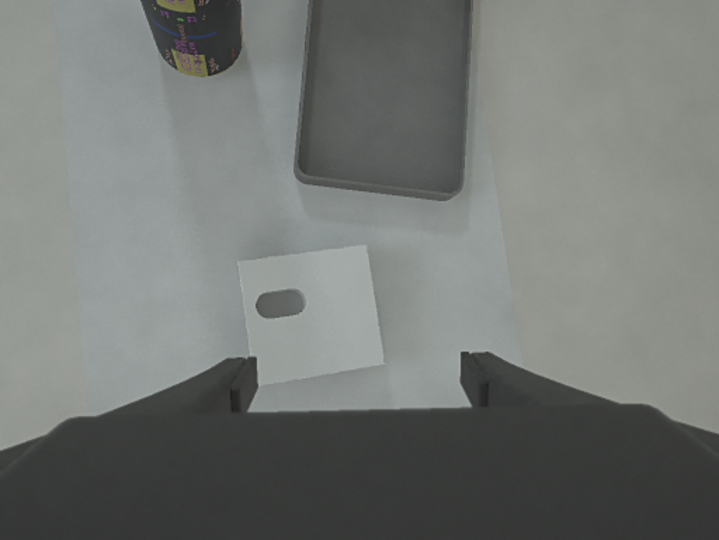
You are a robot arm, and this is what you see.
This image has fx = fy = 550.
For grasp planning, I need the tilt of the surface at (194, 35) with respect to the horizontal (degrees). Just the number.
90
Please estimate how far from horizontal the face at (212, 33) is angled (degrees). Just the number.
90
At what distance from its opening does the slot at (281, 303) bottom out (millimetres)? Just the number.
16
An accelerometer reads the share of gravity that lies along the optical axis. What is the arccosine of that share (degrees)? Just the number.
12
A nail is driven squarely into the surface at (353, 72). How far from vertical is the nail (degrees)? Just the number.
0
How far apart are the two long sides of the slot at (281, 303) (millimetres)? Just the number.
15
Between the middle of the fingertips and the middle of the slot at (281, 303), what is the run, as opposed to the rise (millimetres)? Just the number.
29
